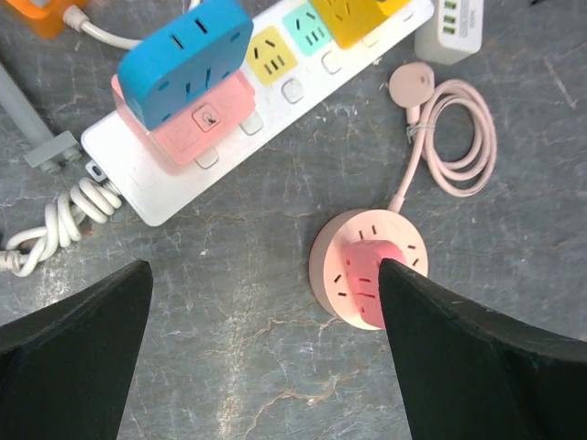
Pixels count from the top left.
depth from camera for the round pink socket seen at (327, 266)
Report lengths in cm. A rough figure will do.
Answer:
roughly 32 centimetres
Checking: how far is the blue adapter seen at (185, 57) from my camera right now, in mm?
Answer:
roughly 160 millimetres
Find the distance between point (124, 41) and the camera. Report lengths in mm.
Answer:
roughly 275 millimetres
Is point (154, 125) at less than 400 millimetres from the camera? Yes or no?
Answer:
yes
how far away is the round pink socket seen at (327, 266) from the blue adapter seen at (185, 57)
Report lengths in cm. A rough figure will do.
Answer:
roughly 20 centimetres
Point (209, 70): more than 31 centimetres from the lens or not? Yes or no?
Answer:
no
